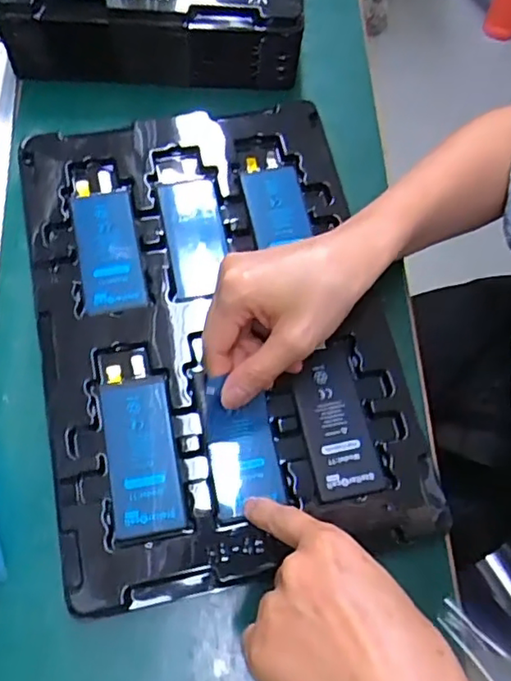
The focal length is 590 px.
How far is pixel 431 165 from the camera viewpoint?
0.399 m

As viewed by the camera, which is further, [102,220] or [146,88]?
[146,88]

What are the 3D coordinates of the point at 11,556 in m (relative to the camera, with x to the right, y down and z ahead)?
(-0.150, 0.133, 0.357)

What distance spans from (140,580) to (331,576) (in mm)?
129

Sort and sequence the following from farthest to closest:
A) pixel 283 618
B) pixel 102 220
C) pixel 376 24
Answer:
pixel 376 24, pixel 102 220, pixel 283 618

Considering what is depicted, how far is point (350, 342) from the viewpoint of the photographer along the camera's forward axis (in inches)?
15.81

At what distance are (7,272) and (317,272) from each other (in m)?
0.230

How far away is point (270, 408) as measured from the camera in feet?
1.266

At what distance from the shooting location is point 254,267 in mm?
340

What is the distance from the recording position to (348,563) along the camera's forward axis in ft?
0.870

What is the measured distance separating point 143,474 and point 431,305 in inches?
14.84

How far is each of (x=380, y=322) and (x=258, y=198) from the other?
12.7 centimetres

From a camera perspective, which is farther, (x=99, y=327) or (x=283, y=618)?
(x=99, y=327)

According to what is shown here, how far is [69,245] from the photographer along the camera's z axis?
41.1cm

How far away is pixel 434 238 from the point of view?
1.399 ft

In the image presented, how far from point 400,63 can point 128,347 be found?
1333mm

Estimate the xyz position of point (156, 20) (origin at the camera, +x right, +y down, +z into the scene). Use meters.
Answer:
(-0.074, -0.237, 0.443)

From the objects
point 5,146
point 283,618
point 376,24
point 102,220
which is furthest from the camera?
point 376,24

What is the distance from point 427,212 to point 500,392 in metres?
0.188

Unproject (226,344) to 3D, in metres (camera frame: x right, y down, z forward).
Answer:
(-0.017, 0.003, 0.352)

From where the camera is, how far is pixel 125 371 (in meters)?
0.384

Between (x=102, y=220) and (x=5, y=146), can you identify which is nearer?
(x=102, y=220)

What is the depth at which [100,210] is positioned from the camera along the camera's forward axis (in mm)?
422
